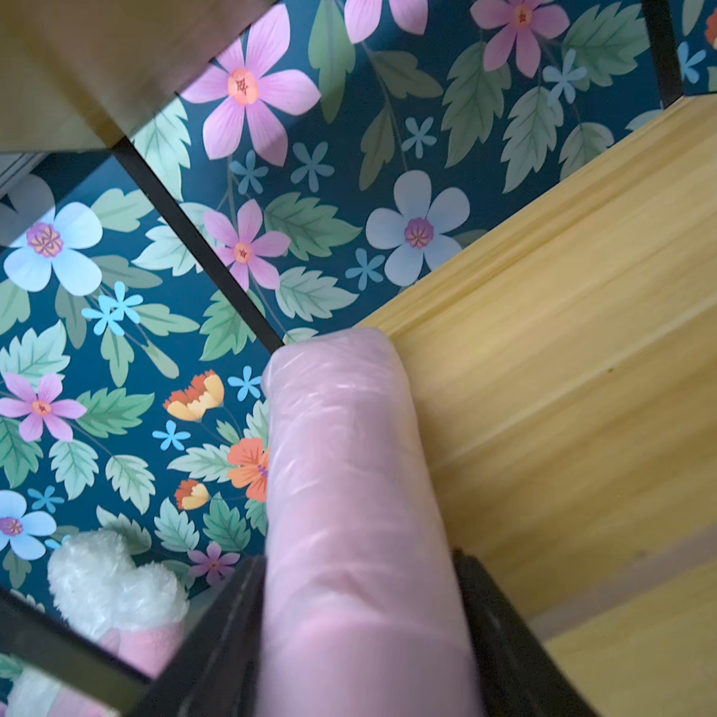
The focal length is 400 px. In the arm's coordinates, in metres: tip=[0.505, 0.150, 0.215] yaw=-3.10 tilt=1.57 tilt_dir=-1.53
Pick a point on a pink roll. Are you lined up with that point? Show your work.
Pink roll: at (365, 650)
Spot straight below the gripper: (367, 581)
Error right in the picture ~ 0.009 m
Error up in the picture ~ -0.023 m
Picture right, in the arm's axes = (cos(yaw), sin(yaw)) = (cos(-3.10), sin(-3.10)) = (-0.999, -0.042)
Picture up, in the arm's axes = (-sin(yaw), cos(yaw)) = (0.042, -0.999)
Move = error right * picture right + error up * picture up = 0.009 * (-0.999, -0.042) + (-0.023) * (0.042, -0.999) = (-0.010, 0.023) m
Goal = tip + move = (0.505, 0.150) + (-0.010, 0.023) = (0.495, 0.173) m
Length of the move = sqrt((-0.010)**2 + 0.023**2) = 0.025 m
Lined up (within 0.02 m)? 0.025 >= 0.02, so no
